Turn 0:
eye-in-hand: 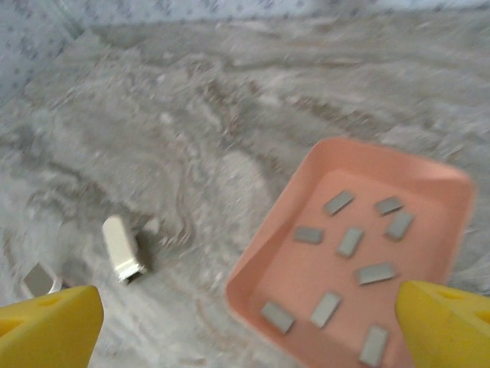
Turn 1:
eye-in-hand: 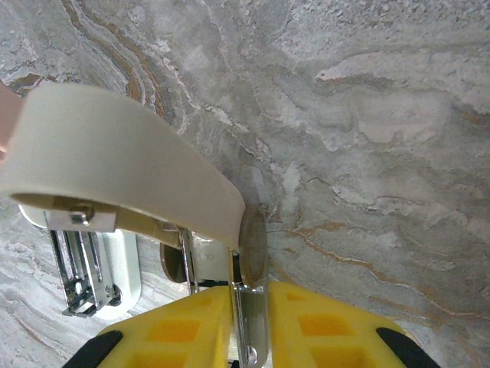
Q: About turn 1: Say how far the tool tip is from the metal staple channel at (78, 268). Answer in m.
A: 0.067m
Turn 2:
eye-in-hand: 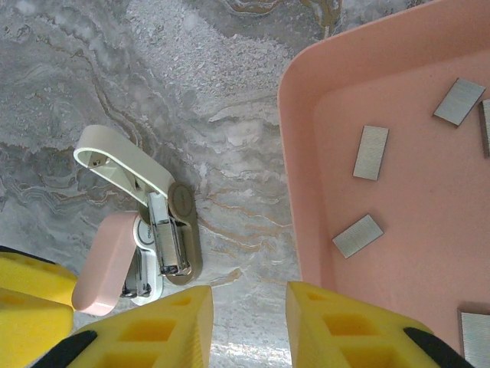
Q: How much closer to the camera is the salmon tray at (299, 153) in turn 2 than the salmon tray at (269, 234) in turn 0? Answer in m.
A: 0.120m
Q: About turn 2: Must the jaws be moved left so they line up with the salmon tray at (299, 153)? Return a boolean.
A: False
